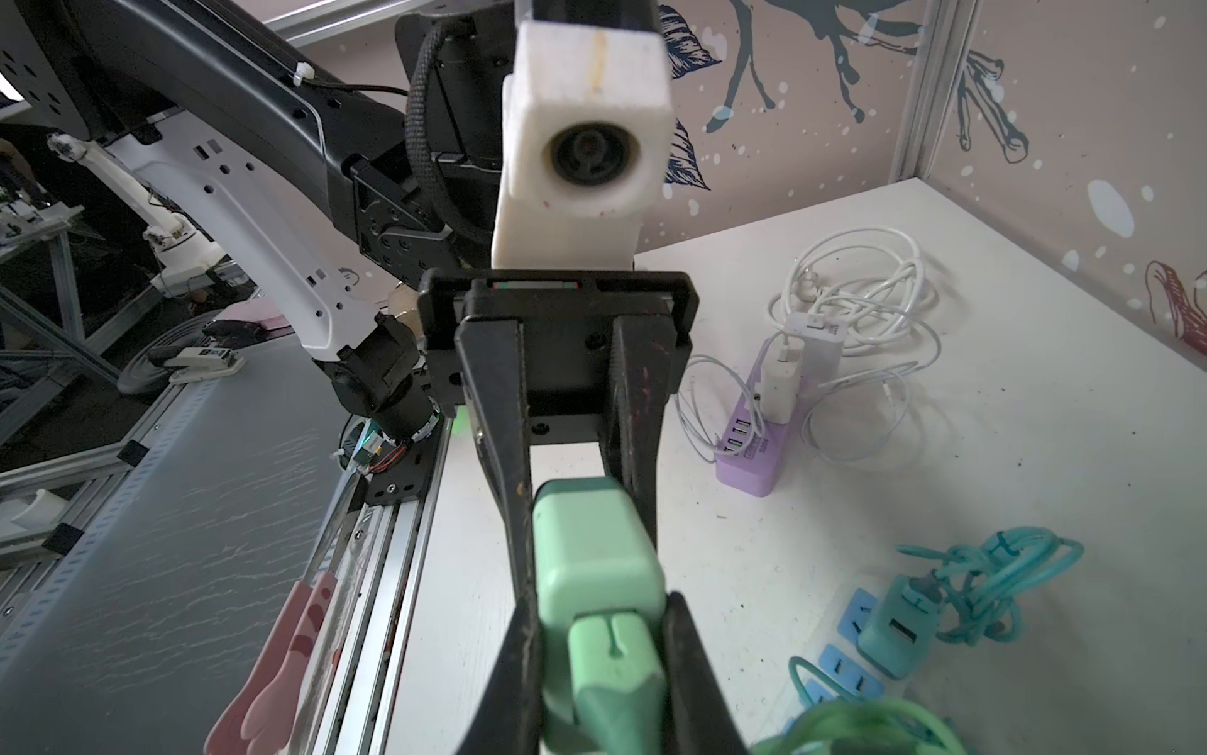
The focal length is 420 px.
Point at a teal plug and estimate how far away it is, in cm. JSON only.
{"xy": [903, 622], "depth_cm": 23.2}
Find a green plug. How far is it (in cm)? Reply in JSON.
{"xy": [618, 680], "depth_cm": 6.9}
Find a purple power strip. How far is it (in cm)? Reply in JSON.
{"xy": [748, 473], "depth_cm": 36.0}
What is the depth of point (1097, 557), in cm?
29.1
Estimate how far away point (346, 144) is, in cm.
22.8
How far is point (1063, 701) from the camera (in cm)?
25.0
